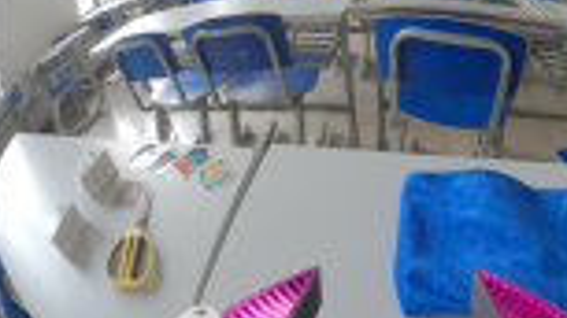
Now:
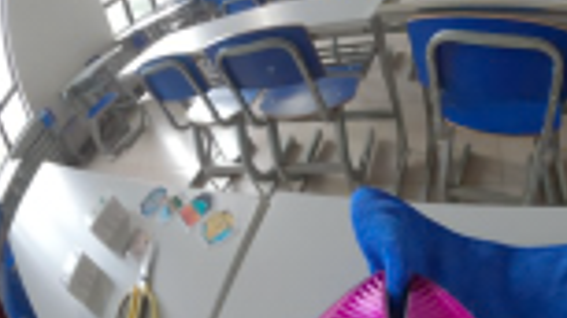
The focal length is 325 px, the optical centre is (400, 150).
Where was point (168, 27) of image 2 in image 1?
[131, 12]
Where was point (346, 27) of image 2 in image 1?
[317, 20]
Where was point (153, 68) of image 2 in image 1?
[127, 46]
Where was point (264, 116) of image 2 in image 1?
[228, 101]
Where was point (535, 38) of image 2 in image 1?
[488, 40]
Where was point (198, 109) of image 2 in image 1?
[164, 90]
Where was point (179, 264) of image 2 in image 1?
[177, 207]
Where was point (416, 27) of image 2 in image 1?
[384, 24]
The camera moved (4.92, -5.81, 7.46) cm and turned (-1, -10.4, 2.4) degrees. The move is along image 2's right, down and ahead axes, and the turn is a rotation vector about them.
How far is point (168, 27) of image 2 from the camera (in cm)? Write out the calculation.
In image 1: (131, 12)
Lens distortion: too large to triangulate
Depth by eye ≈ 265.5 cm
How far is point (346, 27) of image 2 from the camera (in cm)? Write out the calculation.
In image 1: (317, 20)
Lens distortion: too large to triangulate
Depth by eye ≈ 80.3 cm
